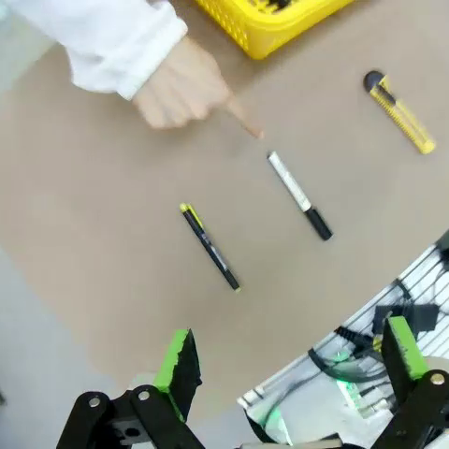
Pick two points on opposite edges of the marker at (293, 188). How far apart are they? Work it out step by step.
Actual size ≈ 13.4 cm
Edge pixels: (269, 154), (329, 238)
Apparent size = √((329 − 269)² + (238 − 154)²) = 103 px
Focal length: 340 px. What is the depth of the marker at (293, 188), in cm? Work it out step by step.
Depth = focal length × actual size ÷ apparent size = 340 × 13.4 ÷ 103 = 44.2 cm
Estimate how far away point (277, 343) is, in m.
0.465
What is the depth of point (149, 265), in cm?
43.1
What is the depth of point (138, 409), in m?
0.086
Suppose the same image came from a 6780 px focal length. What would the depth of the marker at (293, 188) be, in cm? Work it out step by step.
Depth = focal length × actual size ÷ apparent size = 6780 × 13.4 ÷ 103 = 882.1 cm
